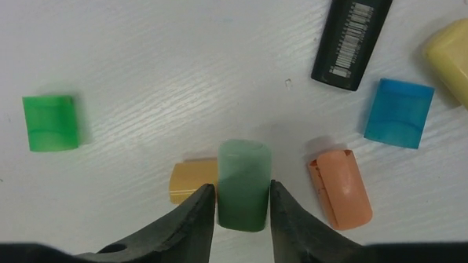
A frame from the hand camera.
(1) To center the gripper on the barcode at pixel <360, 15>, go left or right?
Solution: Right
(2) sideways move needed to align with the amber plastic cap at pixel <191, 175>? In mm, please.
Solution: 27 mm left
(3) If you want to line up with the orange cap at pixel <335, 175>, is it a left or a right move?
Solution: Right
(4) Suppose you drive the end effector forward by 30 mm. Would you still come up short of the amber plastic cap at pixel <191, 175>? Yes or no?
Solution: No
